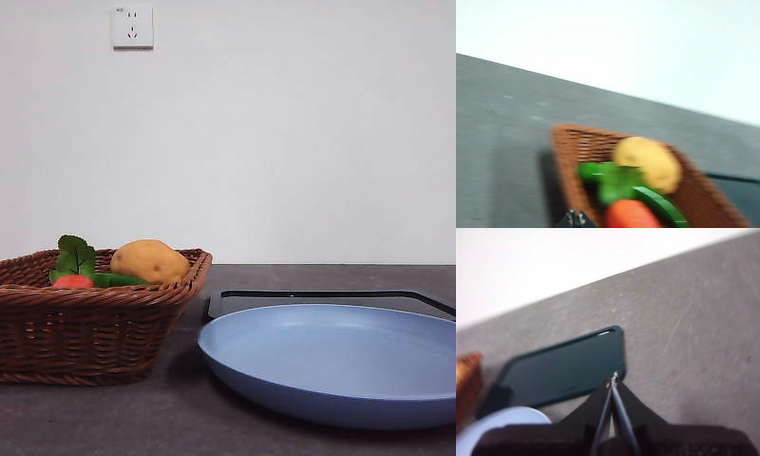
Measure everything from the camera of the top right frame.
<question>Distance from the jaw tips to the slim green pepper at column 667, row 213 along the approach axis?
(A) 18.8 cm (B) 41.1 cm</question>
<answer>(A)</answer>
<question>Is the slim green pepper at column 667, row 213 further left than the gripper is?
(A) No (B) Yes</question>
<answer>(A)</answer>
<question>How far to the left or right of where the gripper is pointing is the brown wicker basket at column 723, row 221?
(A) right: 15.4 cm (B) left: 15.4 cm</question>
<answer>(A)</answer>
